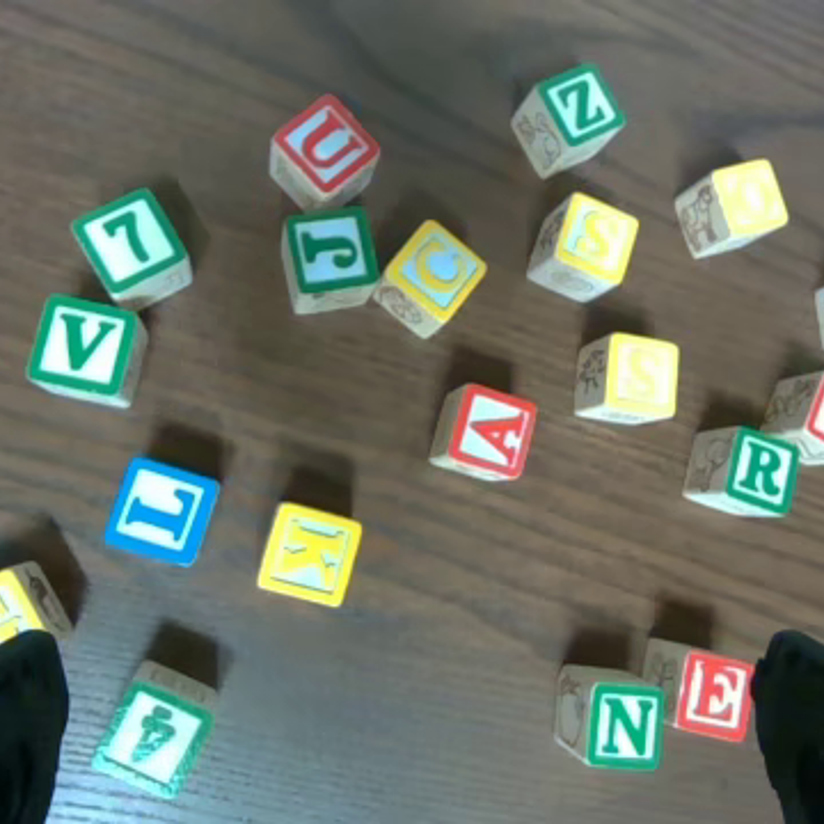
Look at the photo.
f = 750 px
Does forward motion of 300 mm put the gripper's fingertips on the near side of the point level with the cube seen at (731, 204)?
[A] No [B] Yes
A
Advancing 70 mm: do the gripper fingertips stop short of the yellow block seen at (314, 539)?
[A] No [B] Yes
B
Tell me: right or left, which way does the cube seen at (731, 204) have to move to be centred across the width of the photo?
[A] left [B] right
A
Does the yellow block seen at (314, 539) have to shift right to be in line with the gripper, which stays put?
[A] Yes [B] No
A
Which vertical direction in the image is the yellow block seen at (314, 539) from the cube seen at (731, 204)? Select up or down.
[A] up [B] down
B
